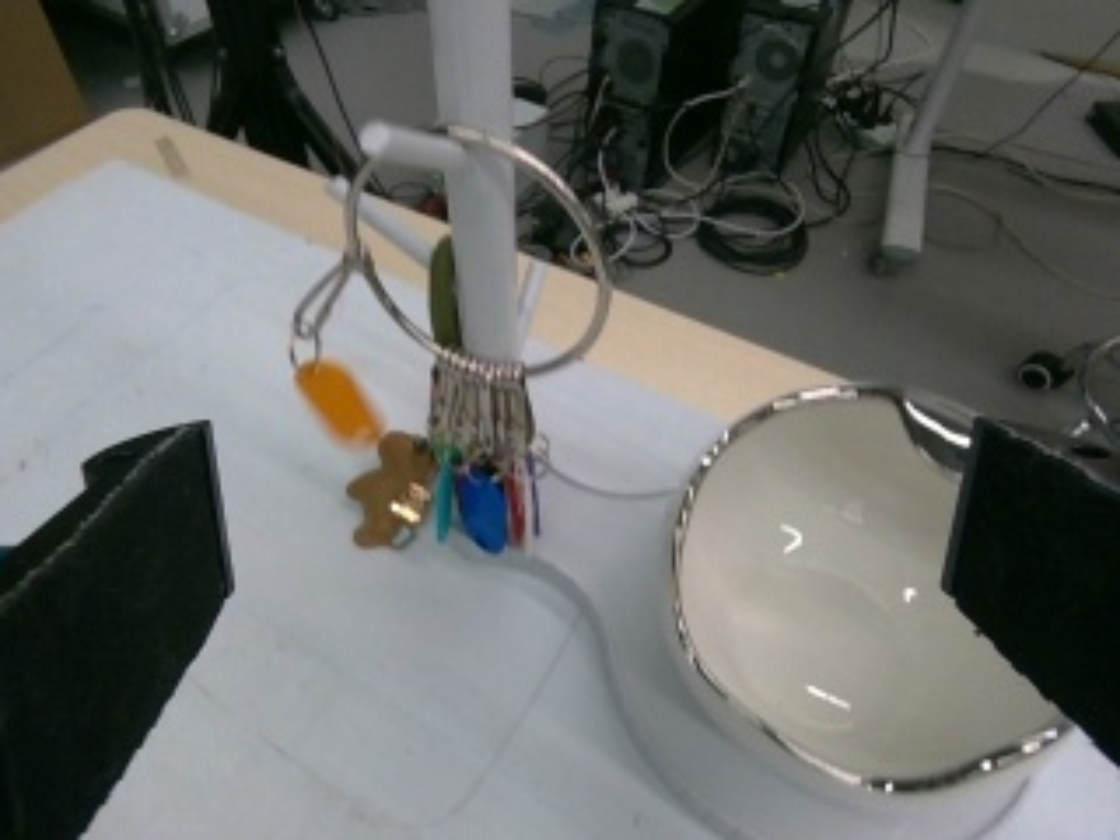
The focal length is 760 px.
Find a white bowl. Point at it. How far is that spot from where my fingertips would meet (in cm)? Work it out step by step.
Where the fingertips would meet: at (564, 463), depth ≈ 11.2 cm
White bowl: at (845, 673), depth ≈ 28.1 cm
Forward = object depth − fingertip depth = 28.1 − 11.2 = 16.9 cm
Right of the fingertips ≈ 11.8 cm
Down from the fingertips ≈ 8.8 cm
Total distance = √(forward² + right² + down²) = √(16.9² + 11.8² + 8.8²) = 22.4 cm
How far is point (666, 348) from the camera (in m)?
0.446
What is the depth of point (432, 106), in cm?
186.0
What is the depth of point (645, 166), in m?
1.594
